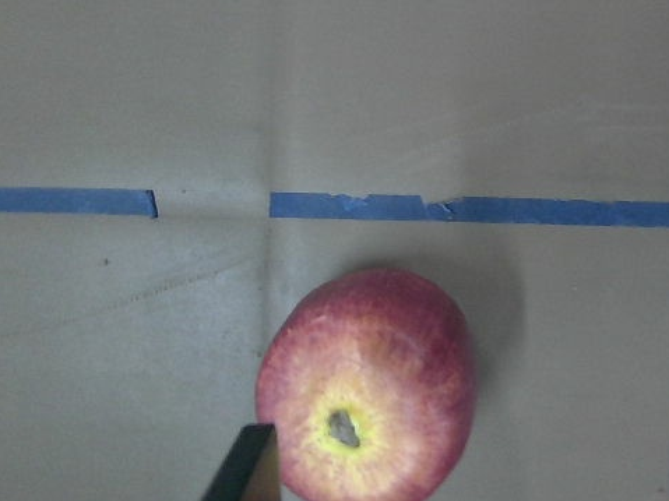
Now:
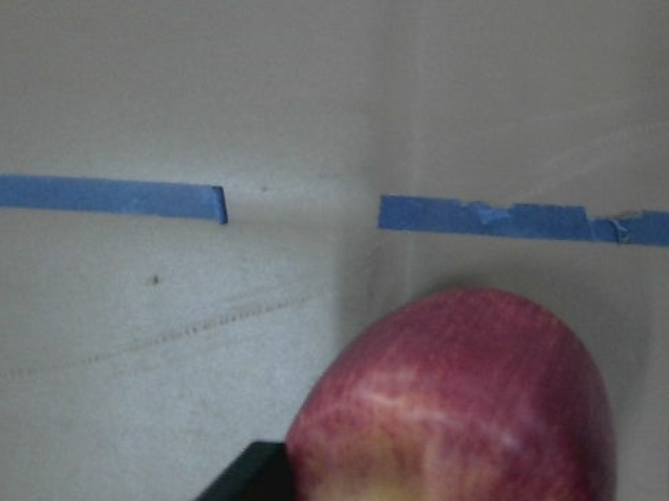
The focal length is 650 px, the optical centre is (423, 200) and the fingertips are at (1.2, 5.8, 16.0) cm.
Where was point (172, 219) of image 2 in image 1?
[116, 216]
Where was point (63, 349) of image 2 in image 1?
[38, 317]
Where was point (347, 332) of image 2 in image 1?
[250, 295]
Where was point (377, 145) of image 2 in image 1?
[266, 155]
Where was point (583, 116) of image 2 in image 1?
[416, 128]
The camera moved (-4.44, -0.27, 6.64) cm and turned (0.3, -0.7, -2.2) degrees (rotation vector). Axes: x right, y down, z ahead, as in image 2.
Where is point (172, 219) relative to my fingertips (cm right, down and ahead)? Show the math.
Match in image 1: (116, 216)
Lens distortion: small
Without the rotation = (116, 216) rotated by (-0.3, 0.7, 2.2) degrees = (125, 208)
Parallax in x = 125 - 172 = -47 px
Pixels from centre = 125 - 423 = -298 px
Depth = (focal length × move right - pixels from centre × move ahead) / parallax = (650 × (-4.44) - (-298) × 6.64) / (-47) = (-2886 - (-1978.72)) / (-47) = -907.28 / (-47) = 19.3 cm
Right of the camera = (x - centre x) × depth / focal length = (172 - 423) × 19.3 / 650 = -7.5 cm
Down from the camera = (y - centre y) × depth / focal length = (219 - 200) × 19.3 / 650 = 0.6 cm
Offset = (right, down, depth) - fingertips = (-7.5, 0.6, 19.3) - (1.2, 5.8, 16.0) = (-8.7, -5.2, 3.3) cm
Between the fingers? no
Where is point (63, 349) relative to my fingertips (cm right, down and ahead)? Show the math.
Match in image 1: (38, 317)
Lens distortion: small
Without the rotation = (38, 317) rotated by (-0.3, 0.7, 2.2) degrees = (44, 305)
Parallax in y = 305 - 349 = -44 px
Pixels from centre = 305 - 200 = 105 px
Depth = (focal length × move down - pixels from centre × move ahead) / parallax = (650 × (-0.27) - 105 × 6.64) / (-44) = (-175.5 - 697.2) / (-44) = -872.7 / (-44) = 19.8 cm
Right of the camera = (x - centre x) × depth / focal length = (63 - 423) × 19.8 / 650 = -11.0 cm
Down from the camera = (y - centre y) × depth / focal length = (349 - 200) × 19.8 / 650 = 4.5 cm
Offset = (right, down, depth) - fingertips = (-11.0, 4.5, 19.8) - (1.2, 5.8, 16.0) = (-12.2, -1.3, 3.8) cm
Between the fingers? no
